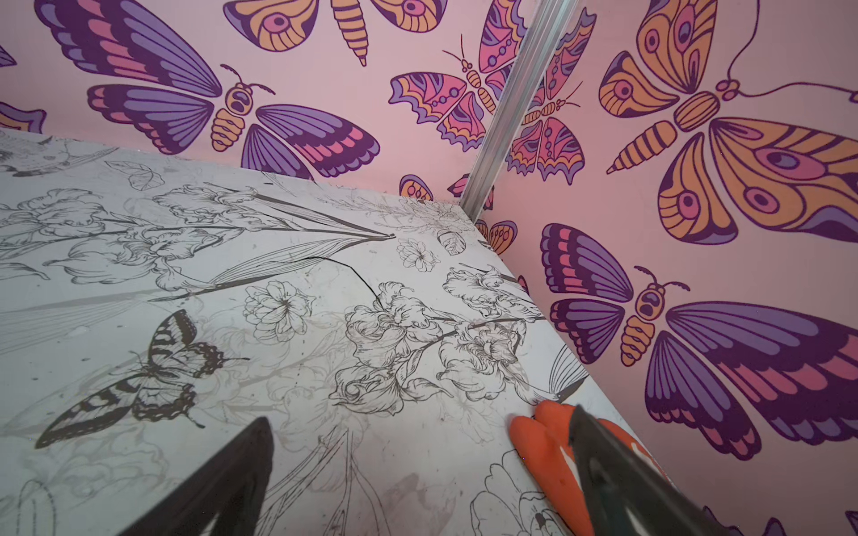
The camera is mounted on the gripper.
**Question:** gripper to the orange glove at x=543, y=454: go left or go right? Answer in a sentence.
**Answer:** To grasp the orange glove at x=543, y=454, the jaws have to slide right.

**Question:** how far ahead along the gripper direction is the orange glove at x=543, y=454
(Unit: cm) Answer in a sentence.
**Answer:** Only counting the approach direction, the orange glove at x=543, y=454 is forward of the fingertip plane by 6.7 cm.

